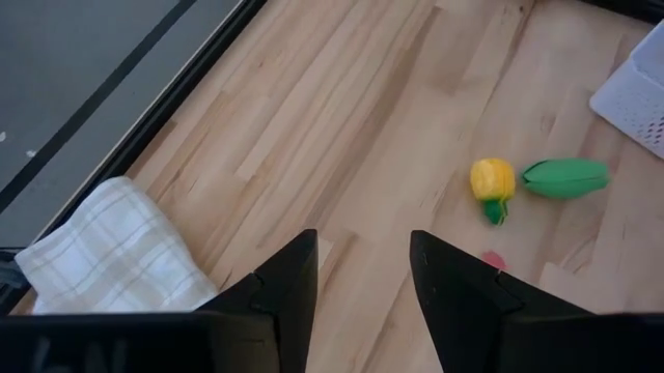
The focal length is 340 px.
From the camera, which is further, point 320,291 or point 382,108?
point 382,108

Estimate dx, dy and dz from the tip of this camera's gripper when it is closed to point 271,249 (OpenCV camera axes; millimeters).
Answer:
(-87, 53, 300)

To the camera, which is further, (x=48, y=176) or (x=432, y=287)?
(x=48, y=176)

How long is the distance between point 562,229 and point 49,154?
71.48 inches

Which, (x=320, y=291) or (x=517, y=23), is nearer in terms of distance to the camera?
(x=320, y=291)

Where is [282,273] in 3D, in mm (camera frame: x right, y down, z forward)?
(-11, 18, 74)

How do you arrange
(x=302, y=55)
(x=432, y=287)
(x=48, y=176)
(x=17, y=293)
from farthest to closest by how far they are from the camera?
(x=48, y=176) > (x=302, y=55) > (x=17, y=293) > (x=432, y=287)

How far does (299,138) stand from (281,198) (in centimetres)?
8.9

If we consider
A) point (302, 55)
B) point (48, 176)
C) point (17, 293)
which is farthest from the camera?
point (48, 176)

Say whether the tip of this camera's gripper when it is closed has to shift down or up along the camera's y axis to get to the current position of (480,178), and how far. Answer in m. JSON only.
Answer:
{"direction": "up", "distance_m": 0.032}

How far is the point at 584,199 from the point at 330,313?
1.143ft

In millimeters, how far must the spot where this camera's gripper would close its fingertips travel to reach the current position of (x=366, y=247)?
304

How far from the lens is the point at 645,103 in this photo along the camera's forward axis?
40.7 centimetres

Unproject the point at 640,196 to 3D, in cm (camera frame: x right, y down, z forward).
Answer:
(38.8, 0.8, 42.1)

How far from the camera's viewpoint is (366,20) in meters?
0.538

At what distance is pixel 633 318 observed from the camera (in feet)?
0.118

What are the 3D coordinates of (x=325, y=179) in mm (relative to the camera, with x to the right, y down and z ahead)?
(-12, -13, 439)

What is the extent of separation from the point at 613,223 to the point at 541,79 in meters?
0.221

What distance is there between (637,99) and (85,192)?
699 millimetres

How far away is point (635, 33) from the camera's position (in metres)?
0.513

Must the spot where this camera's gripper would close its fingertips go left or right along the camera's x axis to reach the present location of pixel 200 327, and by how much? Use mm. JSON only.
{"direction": "left", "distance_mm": 24}

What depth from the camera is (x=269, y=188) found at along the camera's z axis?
0.437 meters

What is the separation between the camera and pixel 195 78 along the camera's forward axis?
492mm

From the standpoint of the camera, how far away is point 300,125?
469 millimetres

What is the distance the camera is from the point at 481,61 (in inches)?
19.77

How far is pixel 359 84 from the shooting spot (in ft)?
1.613

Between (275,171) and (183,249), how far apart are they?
147 mm
